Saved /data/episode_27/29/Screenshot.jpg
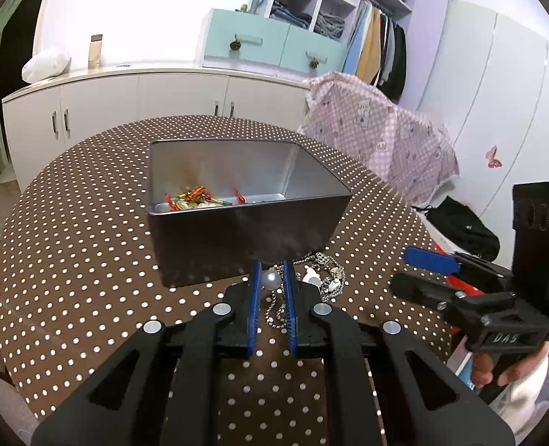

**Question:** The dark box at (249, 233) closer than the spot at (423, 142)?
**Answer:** Yes.

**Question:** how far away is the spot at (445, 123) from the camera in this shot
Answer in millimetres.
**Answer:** 985 mm.

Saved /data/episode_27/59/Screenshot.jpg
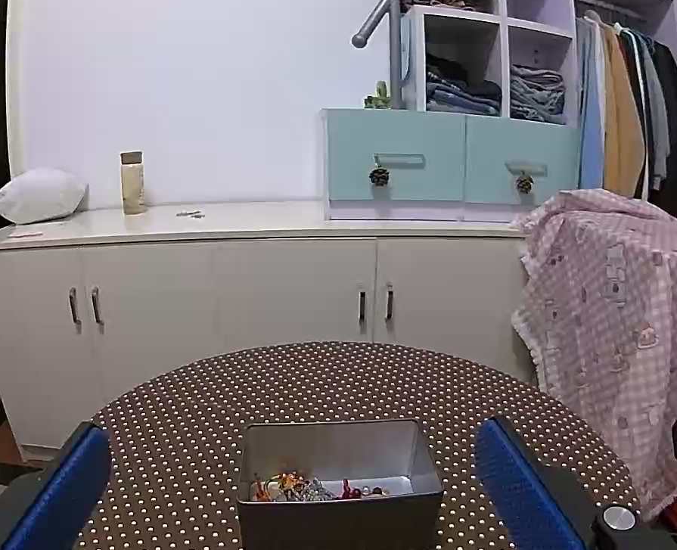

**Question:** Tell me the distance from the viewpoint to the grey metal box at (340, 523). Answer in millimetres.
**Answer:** 281 mm.

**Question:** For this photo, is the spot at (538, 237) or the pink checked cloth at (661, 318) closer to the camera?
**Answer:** The pink checked cloth at (661, 318).

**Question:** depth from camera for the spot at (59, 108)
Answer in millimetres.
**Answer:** 1364 mm.

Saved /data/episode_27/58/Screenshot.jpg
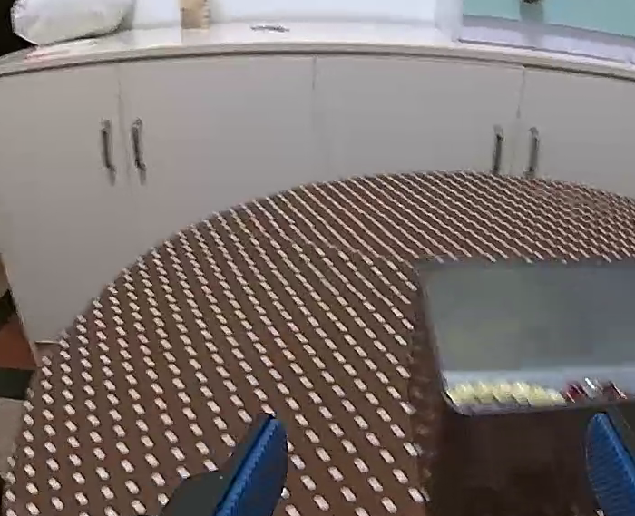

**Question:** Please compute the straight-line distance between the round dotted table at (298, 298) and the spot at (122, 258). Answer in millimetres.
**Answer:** 934 mm.

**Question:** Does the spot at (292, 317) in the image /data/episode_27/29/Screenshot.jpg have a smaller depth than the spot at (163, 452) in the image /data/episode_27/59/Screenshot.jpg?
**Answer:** Yes.

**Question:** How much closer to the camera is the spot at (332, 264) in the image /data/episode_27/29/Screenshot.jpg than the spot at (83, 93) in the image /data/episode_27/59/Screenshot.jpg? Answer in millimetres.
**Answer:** 1163 mm.

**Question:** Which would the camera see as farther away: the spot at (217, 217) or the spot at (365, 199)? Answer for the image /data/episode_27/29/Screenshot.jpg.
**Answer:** The spot at (365, 199).

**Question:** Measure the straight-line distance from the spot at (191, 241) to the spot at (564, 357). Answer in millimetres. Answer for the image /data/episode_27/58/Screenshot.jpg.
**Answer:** 269 mm.

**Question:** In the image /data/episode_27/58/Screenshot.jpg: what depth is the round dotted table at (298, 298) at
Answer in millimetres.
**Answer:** 339 mm.

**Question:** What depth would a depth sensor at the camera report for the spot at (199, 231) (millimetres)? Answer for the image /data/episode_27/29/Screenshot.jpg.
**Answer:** 118 mm.

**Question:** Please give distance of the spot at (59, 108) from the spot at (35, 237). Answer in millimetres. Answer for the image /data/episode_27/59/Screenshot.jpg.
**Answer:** 576 mm.

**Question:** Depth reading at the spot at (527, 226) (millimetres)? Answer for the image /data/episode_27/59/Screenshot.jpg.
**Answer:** 1154 mm.

